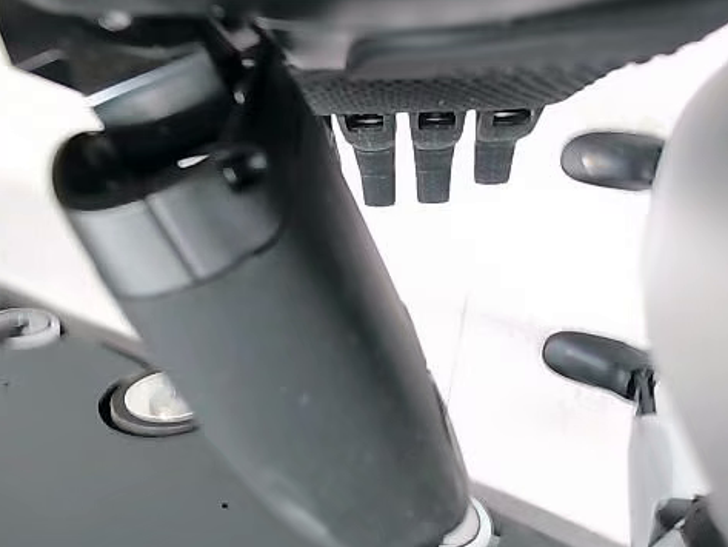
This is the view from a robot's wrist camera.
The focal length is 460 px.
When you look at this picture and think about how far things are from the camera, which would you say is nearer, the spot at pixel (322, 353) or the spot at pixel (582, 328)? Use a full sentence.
Looking at the spot at pixel (322, 353) and the spot at pixel (582, 328), the camera sits closer to the spot at pixel (322, 353).

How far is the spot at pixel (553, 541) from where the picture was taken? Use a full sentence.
The scene depth at the spot at pixel (553, 541) is 25 inches.

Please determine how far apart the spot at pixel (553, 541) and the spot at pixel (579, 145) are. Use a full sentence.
The real-world distance between the spot at pixel (553, 541) and the spot at pixel (579, 145) is approximately 21 inches.

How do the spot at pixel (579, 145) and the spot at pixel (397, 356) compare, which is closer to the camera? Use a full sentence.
Of the spot at pixel (579, 145) and the spot at pixel (397, 356), the camera is closer to the spot at pixel (397, 356).

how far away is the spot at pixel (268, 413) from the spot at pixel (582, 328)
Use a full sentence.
The segment joining the spot at pixel (582, 328) and the spot at pixel (268, 413) has a length of 23 inches.

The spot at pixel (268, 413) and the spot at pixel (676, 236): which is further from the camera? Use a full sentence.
Of the spot at pixel (268, 413) and the spot at pixel (676, 236), the more distant from the viewpoint is the spot at pixel (676, 236).

